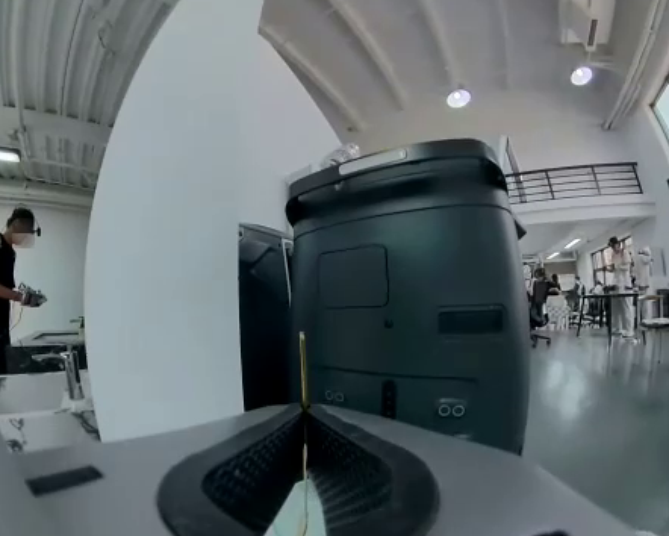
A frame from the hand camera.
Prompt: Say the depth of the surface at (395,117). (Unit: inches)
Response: About 193.9 in.

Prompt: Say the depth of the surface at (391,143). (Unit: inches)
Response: About 198.7 in.

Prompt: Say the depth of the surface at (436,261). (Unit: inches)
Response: About 16.0 in.

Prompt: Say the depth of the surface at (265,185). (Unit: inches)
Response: About 68.5 in.

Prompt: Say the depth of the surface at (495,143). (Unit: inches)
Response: About 164.5 in.

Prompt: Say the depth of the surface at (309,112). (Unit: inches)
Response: About 94.6 in.

